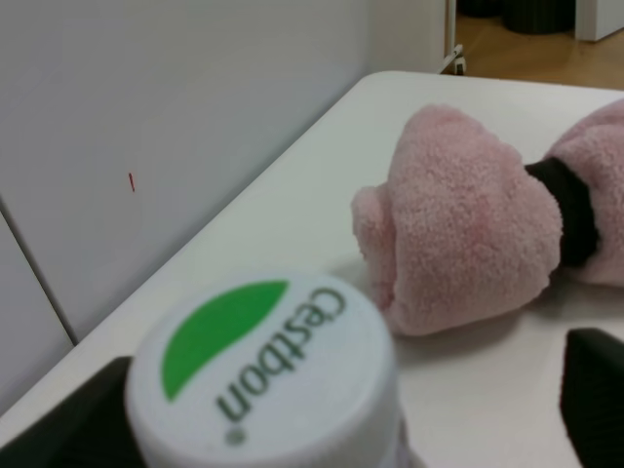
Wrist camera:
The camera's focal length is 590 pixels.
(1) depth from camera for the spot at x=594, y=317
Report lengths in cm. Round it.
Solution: 33
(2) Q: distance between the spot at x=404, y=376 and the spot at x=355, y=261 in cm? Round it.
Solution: 10
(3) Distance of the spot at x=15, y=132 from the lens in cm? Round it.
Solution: 31
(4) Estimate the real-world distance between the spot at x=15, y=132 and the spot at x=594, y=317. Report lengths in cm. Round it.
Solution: 32
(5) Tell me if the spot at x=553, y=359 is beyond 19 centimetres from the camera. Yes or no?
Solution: Yes
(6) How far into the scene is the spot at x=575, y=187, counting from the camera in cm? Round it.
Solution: 30
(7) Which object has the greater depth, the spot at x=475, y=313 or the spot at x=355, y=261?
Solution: spot at x=355, y=261
